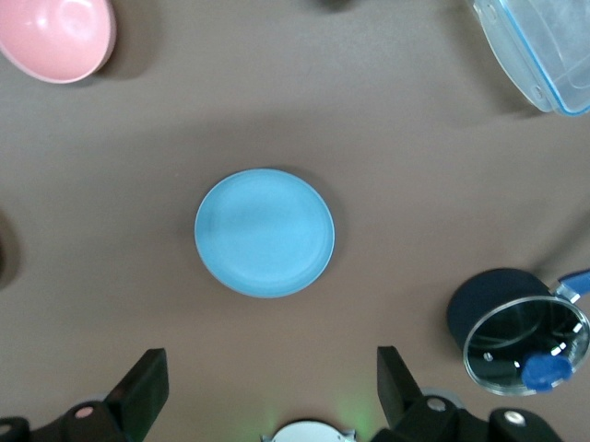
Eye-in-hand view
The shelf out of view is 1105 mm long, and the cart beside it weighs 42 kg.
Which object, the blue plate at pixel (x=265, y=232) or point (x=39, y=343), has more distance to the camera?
point (x=39, y=343)

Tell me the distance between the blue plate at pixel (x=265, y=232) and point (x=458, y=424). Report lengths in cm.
44.4 cm

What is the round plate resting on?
The round plate is resting on a plain grey-brown surface.

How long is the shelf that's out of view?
The shelf is 1105 mm long.

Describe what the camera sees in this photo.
Several kitchen items are spread out on a plain grey-brown surface, including a plate, a pink bowl, a clear container and a dark pot-like vessel with a clear, metal-rimmed top. Black gripper parts reach in from the bottom edge, with a white rounded object between them.

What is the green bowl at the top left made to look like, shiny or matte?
Shiny, but the bowl is pink, not green.

